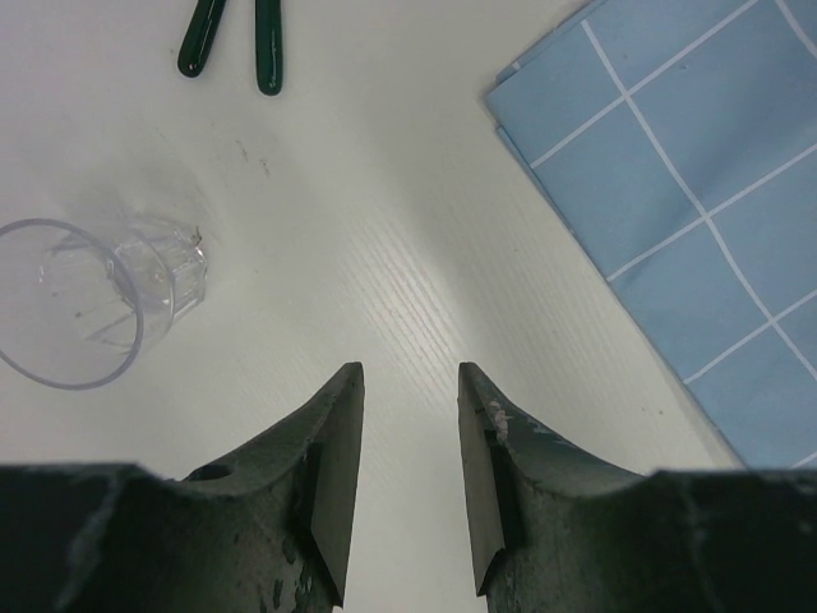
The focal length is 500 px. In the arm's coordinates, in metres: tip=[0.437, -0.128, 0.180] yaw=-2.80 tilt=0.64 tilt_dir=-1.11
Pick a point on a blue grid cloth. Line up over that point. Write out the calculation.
Blue grid cloth: at (659, 118)
Going straight down, the gripper lands at: (433, 273)
Gap right in the picture ≈ 0.125 m
Gap up in the picture ≈ 0.089 m
Picture right, in the arm's axes = (cos(yaw), sin(yaw)) = (cos(-2.80), sin(-2.80)) = (-0.942, -0.335)
Picture up, in the arm's axes = (-sin(yaw), cos(yaw)) = (0.335, -0.942)
Move = gap right × picture right + gap up × picture up = 0.125 × (-0.942, -0.335) + 0.089 × (0.335, -0.942) = (-0.088, -0.126) m
New position = tip + move = (0.437, -0.128) + (-0.088, -0.126) = (0.349, -0.254) m
Length of the move = √((-0.088)² + (-0.126)²) = 0.154 m
Lined up before the move (within 0.02 m)? 0.154 ≥ 0.02, so no
